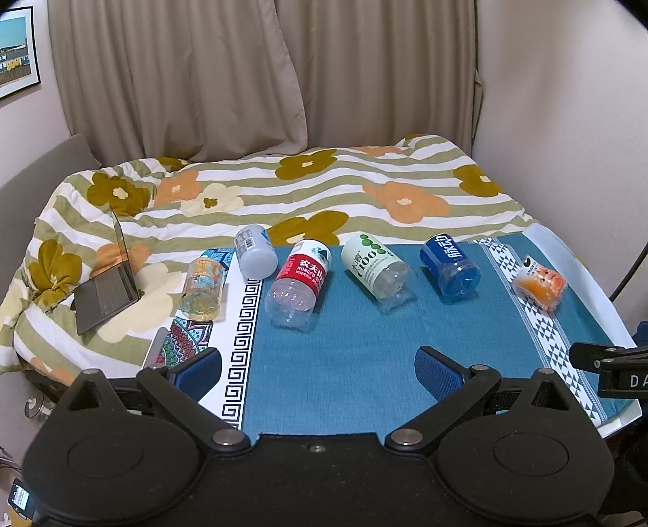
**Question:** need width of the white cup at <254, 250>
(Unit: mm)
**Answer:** 52 mm

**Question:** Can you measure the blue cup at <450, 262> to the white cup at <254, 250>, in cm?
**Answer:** 25.8 cm

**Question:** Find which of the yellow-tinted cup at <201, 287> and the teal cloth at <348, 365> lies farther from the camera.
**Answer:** the yellow-tinted cup

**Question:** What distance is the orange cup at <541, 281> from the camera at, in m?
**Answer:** 0.294 m

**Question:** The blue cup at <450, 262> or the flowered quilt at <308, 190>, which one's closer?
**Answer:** the blue cup

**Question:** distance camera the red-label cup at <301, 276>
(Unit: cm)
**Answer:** 35.5 cm

